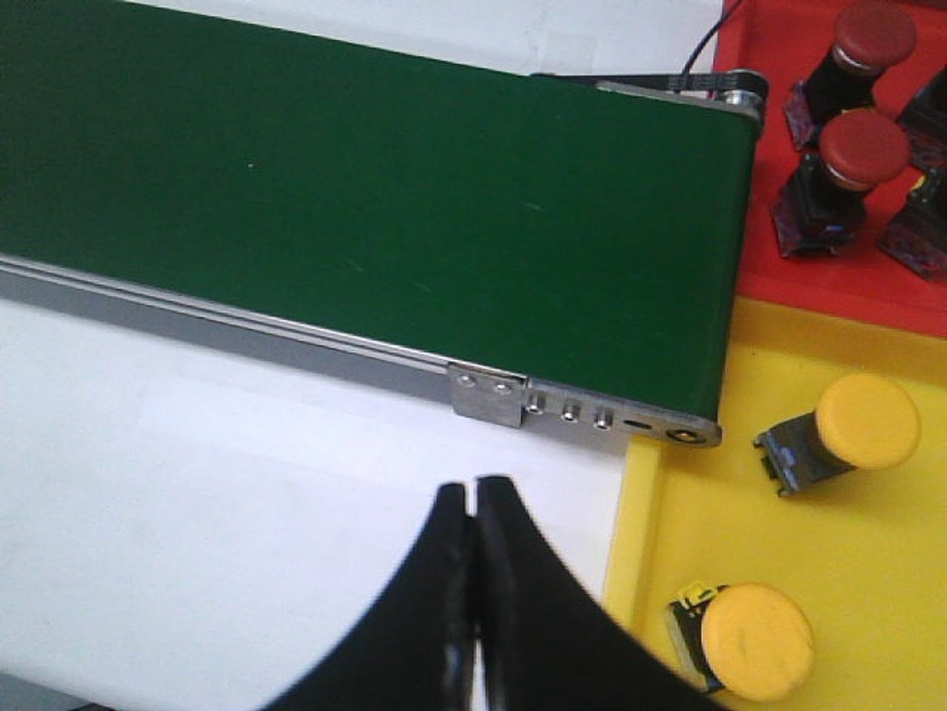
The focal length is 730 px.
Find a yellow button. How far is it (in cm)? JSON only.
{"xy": [866, 418], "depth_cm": 27.9}
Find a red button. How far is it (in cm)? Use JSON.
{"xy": [876, 33], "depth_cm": 34.7}
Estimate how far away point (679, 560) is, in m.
0.335
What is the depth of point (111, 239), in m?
0.326
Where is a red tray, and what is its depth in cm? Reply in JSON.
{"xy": [777, 37], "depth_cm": 44.5}
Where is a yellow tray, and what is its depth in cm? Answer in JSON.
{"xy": [853, 547], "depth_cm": 33.4}
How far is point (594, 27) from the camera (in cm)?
45.3
